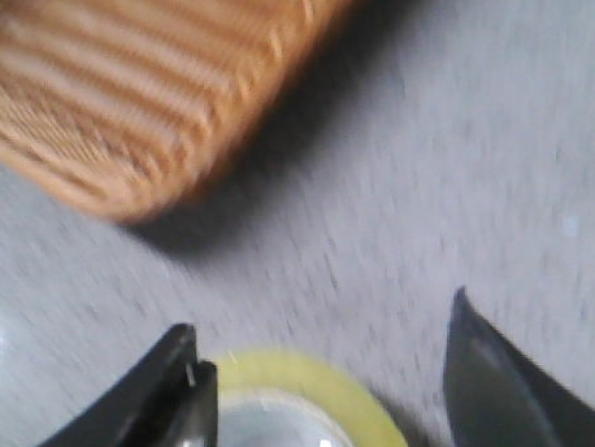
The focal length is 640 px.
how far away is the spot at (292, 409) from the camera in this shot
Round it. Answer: 24 centimeters.
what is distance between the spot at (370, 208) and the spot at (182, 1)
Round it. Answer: 20 centimeters.
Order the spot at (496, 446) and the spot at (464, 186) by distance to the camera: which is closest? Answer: The spot at (496, 446).
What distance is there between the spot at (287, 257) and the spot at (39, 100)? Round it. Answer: 19 centimeters.
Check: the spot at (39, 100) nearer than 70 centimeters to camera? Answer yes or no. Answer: Yes.
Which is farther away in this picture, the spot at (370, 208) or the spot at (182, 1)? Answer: The spot at (182, 1).
